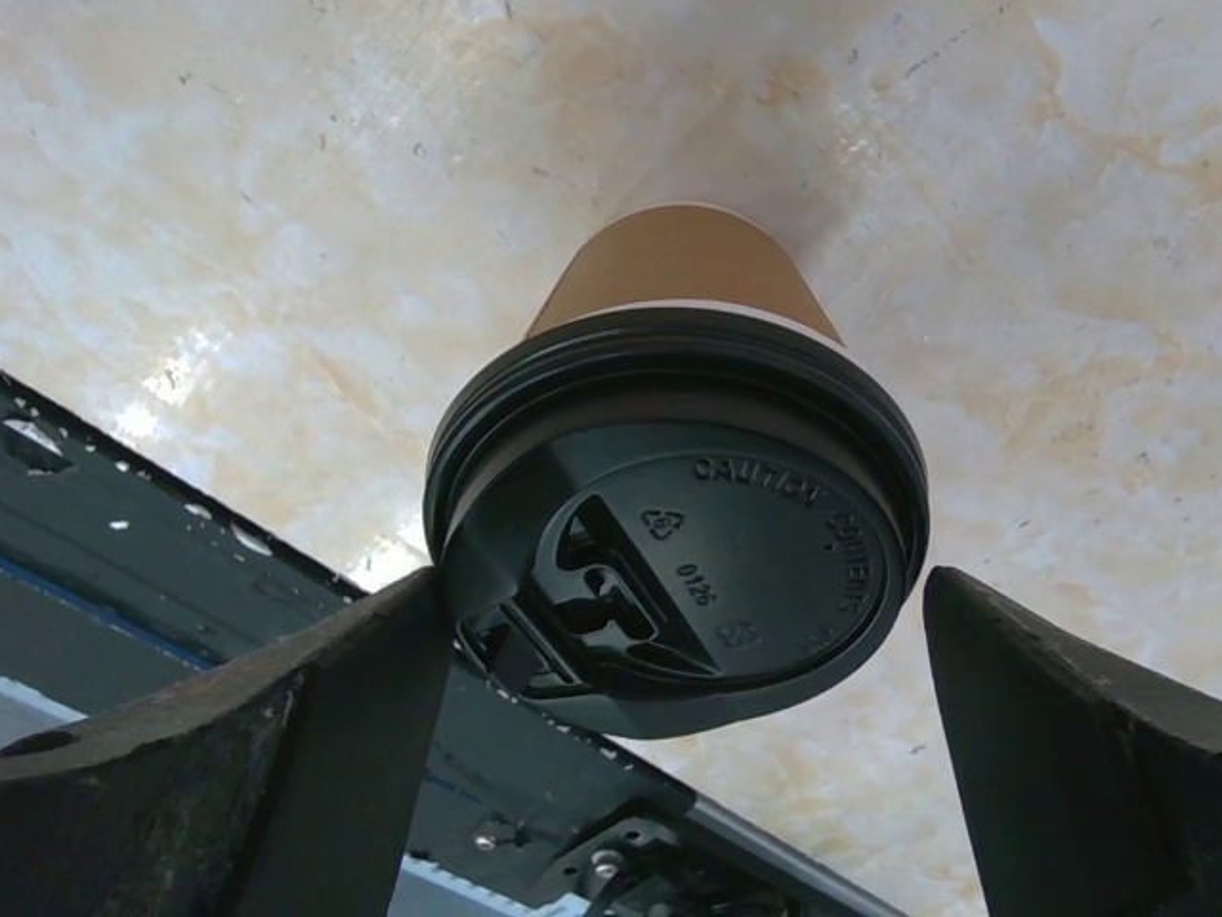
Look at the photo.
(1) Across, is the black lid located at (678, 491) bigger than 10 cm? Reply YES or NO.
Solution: NO
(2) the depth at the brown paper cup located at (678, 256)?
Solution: 16.4 cm.
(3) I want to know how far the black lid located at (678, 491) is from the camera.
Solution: About 12.4 cm from the camera.
